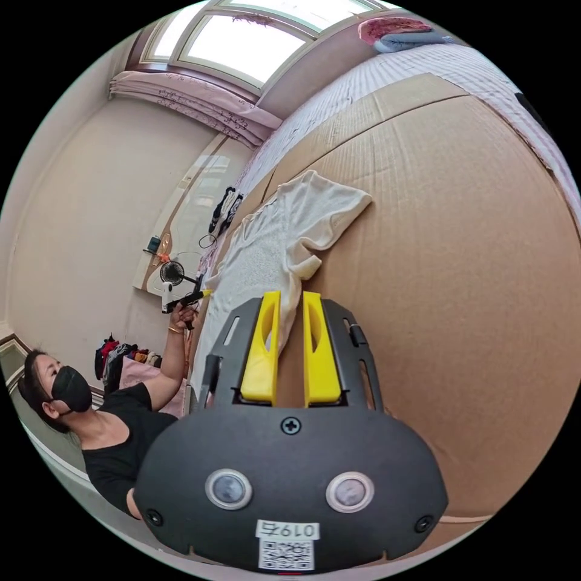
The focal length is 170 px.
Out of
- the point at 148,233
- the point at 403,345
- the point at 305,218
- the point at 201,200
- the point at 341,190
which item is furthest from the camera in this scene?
the point at 201,200

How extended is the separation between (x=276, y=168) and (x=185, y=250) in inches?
47.71

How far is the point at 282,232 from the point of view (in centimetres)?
33.5

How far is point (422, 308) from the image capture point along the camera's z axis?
111 millimetres

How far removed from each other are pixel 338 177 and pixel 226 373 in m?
0.323

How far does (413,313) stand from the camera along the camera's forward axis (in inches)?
4.57

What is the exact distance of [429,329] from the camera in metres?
0.103

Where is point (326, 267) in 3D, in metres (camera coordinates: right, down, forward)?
(0.044, -0.035, 0.212)

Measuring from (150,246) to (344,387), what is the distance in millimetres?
1843

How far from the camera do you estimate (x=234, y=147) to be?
5.171ft

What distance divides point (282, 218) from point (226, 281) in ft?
1.053

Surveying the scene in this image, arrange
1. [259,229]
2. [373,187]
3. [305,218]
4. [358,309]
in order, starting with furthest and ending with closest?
[259,229]
[305,218]
[373,187]
[358,309]

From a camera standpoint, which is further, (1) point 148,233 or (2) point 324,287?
(1) point 148,233

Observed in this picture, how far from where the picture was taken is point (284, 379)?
0.208m

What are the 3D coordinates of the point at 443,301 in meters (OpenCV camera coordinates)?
(0.115, 0.004, 0.098)

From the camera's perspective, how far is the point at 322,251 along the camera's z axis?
227mm

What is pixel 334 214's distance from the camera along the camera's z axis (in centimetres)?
19.8

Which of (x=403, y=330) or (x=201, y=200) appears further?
(x=201, y=200)

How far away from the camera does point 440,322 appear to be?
0.317 feet

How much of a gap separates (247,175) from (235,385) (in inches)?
68.92

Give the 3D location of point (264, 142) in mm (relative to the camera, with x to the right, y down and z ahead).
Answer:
(-315, -1793, 1512)

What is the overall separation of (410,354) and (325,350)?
3.34 inches

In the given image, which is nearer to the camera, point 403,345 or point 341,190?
point 403,345
